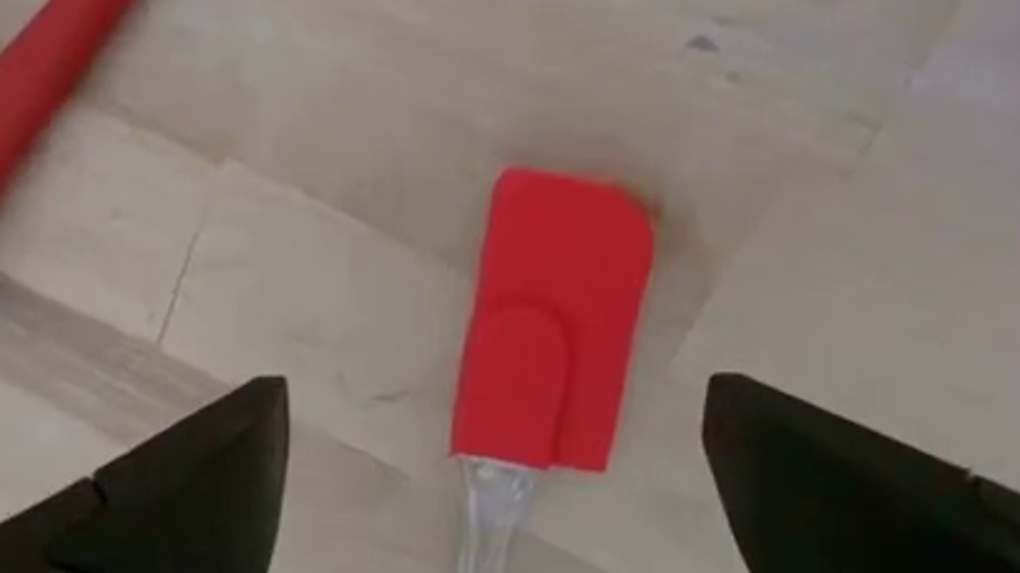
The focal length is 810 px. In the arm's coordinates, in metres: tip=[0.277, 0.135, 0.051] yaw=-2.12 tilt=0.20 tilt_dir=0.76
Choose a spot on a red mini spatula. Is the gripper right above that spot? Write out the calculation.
Red mini spatula: at (551, 315)
Spot straight below the gripper: (521, 285)
Error right in the picture: about 0.006 m
Error up in the picture: about -0.006 m
Picture right, in the arm's axes = (cos(yaw), sin(yaw)) = (cos(-2.12), sin(-2.12)) = (-0.522, -0.853)
Picture up, in the arm's axes = (-sin(yaw), cos(yaw)) = (0.853, -0.522)
Move = error right * picture right + error up * picture up = 0.006 * (-0.522, -0.853) + (-0.006) * (0.853, -0.522) = (-0.008, -0.002) m
New position = tip + move = (0.277, 0.135) + (-0.008, -0.002) = (0.269, 0.133) m
Distance to move = sqrt((-0.008)^2 + (-0.002)^2) = 0.008 m
Lined up (within 0.02 m)? 0.008 < 0.02, so yes
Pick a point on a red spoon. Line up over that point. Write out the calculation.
Red spoon: at (86, 13)
Spot straight below the gripper: (521, 285)
Error right in the picture: about -0.086 m
Error up in the picture: about 0.050 m
Picture right, in the arm's axes = (cos(yaw), sin(yaw)) = (cos(-2.12), sin(-2.12)) = (-0.522, -0.853)
Picture up, in the arm's axes = (-sin(yaw), cos(yaw)) = (0.853, -0.522)
Move = error right * picture right + error up * picture up = -0.086 * (-0.522, -0.853) + 0.050 * (0.853, -0.522) = (0.088, 0.047) m
New position = tip + move = (0.277, 0.135) + (0.088, 0.047) = (0.365, 0.182) m
Distance to move = sqrt(0.088^2 + 0.047^2) = 0.100 m
Lined up to begin with (within 0.02 m)? 0.100 >= 0.02, so no
